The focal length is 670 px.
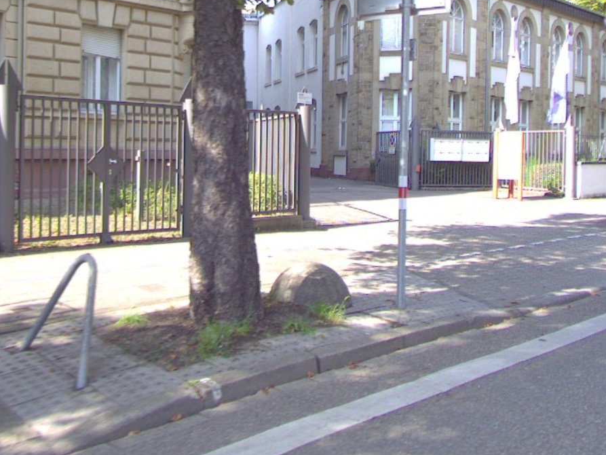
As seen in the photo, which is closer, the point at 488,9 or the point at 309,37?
the point at 488,9

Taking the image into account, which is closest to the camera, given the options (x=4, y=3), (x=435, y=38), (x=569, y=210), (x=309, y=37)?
(x=4, y=3)

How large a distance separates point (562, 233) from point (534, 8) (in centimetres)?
2051

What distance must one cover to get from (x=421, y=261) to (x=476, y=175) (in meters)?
13.8

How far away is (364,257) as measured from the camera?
927cm

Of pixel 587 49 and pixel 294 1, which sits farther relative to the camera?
pixel 587 49

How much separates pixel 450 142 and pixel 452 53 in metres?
5.83

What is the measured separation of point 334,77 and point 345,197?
39.4 ft

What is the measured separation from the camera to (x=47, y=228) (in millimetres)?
10184

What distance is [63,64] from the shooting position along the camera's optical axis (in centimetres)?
1433

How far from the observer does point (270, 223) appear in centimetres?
1136

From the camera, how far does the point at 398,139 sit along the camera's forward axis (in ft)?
72.6

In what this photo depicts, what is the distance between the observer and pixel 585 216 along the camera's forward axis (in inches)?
615

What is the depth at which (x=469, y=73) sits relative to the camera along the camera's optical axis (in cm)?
2684

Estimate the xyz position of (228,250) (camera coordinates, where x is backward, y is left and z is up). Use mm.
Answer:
(-9153, 1025, -305)

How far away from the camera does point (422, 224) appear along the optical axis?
42.3ft

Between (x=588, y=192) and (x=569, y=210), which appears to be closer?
(x=569, y=210)

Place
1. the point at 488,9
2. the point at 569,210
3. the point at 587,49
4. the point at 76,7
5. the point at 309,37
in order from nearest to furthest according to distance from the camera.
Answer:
the point at 76,7 → the point at 569,210 → the point at 488,9 → the point at 309,37 → the point at 587,49

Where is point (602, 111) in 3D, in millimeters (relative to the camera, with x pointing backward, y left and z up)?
(-35939, -15047, 5771)

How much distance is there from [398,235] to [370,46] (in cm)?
1539

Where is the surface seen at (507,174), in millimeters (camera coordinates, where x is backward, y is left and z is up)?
(-18954, -5453, 1410)

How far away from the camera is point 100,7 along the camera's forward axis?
14812mm

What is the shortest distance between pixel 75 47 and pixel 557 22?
2477 centimetres
